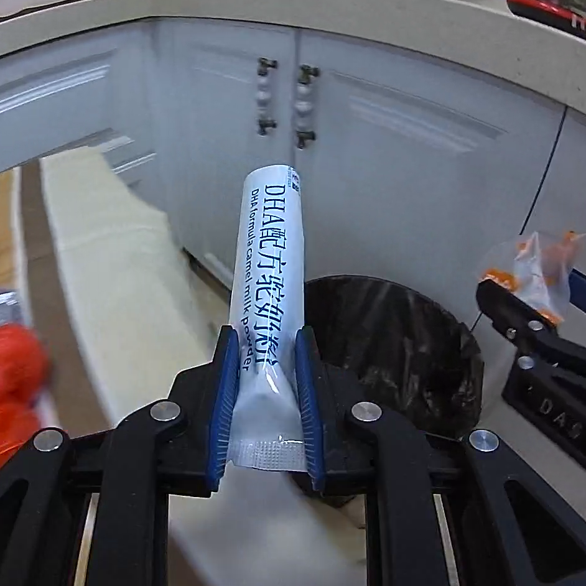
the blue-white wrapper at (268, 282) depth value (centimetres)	13
